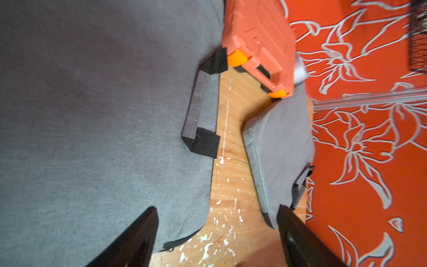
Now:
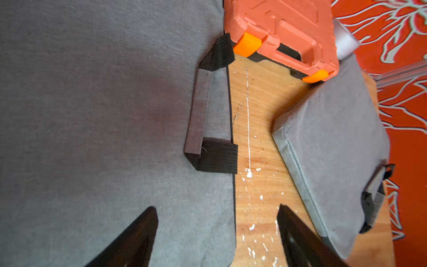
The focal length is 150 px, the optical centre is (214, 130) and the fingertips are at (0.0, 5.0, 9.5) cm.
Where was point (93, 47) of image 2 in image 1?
[120, 32]
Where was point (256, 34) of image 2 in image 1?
[245, 53]
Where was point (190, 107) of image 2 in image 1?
[189, 100]
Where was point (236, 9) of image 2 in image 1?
[233, 30]
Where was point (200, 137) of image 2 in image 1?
[195, 126]
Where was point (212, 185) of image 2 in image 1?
[198, 165]
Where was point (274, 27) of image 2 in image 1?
[258, 50]
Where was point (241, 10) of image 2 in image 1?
[237, 31]
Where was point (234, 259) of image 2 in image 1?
[205, 224]
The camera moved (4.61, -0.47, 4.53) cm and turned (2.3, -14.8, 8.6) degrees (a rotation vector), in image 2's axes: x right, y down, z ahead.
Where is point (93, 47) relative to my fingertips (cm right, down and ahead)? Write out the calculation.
Same point in image 1: (120, 32)
Lens distortion: small
Corrected for the turn = (120, 32) rotated by (-2.3, 14.8, -8.6) degrees = (158, 62)
Parallax in x = 158 - 93 = 65 px
Pixels from centre = 158 - 214 = -56 px
Depth = (focal length * move right - pixels from centre * move ahead) / parallax = (150 * 4.61 - (-56) * 4.53) / 65 = (691.5 - (-253.68)) / 65 = 945.18 / 65 = 14.5 cm
Right of the camera: about -11.7 cm
Down from the camera: about -7.5 cm
From the fingertips = (right, down, depth) - fingertips = (-11.7, -7.5, 14.5) - (0.0, 5.0, 9.5) = (-11.7, -12.5, 5.0) cm
If I closed now, would that point be between the fingertips? no
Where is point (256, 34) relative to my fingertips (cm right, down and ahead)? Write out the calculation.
Same point in image 1: (245, 53)
Lens distortion: small
Corrected for the turn = (245, 53) rotated by (-2.3, 14.8, -8.6) degrees = (275, 48)
Parallax in x = 275 - 256 = 19 px
Pixels from centre = 275 - 214 = 61 px
Depth = (focal length * move right - pixels from centre * move ahead) / parallax = (150 * 4.61 - 61 * 4.53) / 19 = (691.5 - 276.33) / 19 = 415.17 / 19 = 21.9 cm
Right of the camera: about 6.2 cm
Down from the camera: about -13.1 cm
From the fingertips = (right, down, depth) - fingertips = (6.2, -13.1, 21.9) - (0.0, 5.0, 9.5) = (6.2, -18.1, 12.4) cm
If I closed now, would that point be between the fingertips? no
